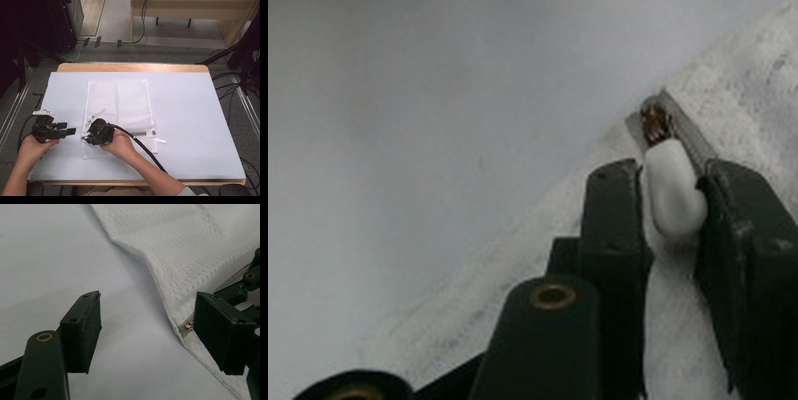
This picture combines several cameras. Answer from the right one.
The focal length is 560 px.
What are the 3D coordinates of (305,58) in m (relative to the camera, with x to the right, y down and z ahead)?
(-0.064, -0.041, 0.175)

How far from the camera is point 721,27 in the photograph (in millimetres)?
125

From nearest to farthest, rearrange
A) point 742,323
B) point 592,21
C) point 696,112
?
point 742,323 → point 696,112 → point 592,21

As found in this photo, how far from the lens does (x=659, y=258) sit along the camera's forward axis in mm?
93

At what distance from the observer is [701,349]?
9.9 cm

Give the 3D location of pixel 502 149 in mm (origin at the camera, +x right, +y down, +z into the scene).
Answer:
(-7, -12, 136)

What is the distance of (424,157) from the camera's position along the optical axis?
0.144 meters

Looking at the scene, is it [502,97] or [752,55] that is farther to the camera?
[502,97]

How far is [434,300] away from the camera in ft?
0.416

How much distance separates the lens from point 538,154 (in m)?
0.132

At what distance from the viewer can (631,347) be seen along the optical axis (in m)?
0.071

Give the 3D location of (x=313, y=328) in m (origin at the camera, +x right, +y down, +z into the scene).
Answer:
(-0.048, 0.029, 0.138)

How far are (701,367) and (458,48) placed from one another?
0.335ft

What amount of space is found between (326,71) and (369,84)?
0.68 inches

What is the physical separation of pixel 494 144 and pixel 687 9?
5.7 centimetres

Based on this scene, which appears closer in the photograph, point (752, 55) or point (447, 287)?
point (752, 55)

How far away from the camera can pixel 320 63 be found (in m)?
0.172

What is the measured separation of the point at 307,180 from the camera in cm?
15.6

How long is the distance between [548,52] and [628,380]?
0.093m

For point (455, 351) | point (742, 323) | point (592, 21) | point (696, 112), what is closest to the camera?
point (742, 323)

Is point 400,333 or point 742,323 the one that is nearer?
point 742,323

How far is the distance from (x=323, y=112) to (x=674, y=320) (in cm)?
11.4

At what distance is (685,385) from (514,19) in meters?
0.101
